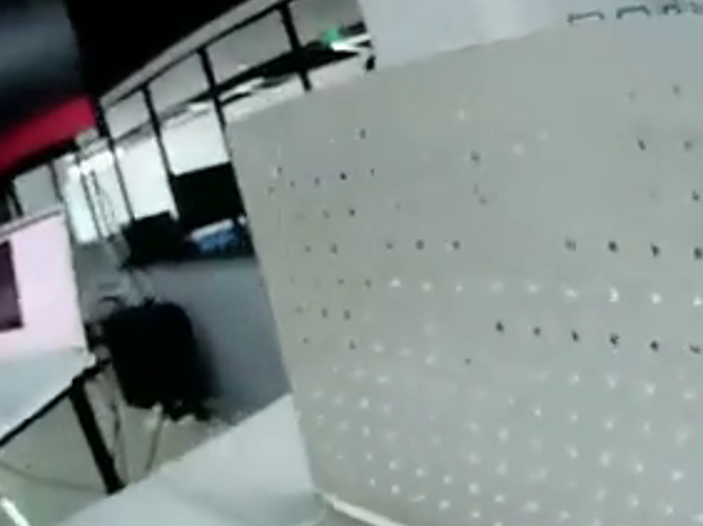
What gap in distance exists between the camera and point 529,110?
0.914ft

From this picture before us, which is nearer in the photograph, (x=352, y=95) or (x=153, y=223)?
(x=352, y=95)

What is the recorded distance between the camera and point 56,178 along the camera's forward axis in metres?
5.202

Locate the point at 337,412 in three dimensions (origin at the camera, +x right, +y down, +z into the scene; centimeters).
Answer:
(-0.9, 12.8, 44.8)

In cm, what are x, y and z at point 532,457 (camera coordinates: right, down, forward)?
(13.0, 12.2, 33.1)

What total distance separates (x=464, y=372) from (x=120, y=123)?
18.953 ft

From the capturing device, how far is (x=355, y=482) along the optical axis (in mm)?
457

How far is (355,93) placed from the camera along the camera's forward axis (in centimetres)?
34.7

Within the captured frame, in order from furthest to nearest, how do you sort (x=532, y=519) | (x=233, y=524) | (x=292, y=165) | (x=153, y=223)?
(x=153, y=223) → (x=233, y=524) → (x=292, y=165) → (x=532, y=519)

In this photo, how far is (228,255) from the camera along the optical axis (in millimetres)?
2442

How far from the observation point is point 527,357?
0.320 meters

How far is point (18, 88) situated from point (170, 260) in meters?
2.197

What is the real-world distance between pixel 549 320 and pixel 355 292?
15.2cm

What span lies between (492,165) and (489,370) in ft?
0.426

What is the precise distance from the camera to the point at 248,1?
388.1 centimetres

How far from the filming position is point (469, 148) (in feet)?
1.015

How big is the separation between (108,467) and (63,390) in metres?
0.322

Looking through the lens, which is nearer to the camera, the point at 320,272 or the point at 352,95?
the point at 352,95

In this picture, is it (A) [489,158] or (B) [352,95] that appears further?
(B) [352,95]

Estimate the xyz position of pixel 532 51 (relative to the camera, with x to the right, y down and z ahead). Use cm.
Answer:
(10.6, -11.7, 26.6)

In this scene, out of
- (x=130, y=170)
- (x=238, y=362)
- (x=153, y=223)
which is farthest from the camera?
(x=130, y=170)

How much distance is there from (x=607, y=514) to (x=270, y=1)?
423.6 centimetres

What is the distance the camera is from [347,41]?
3642mm
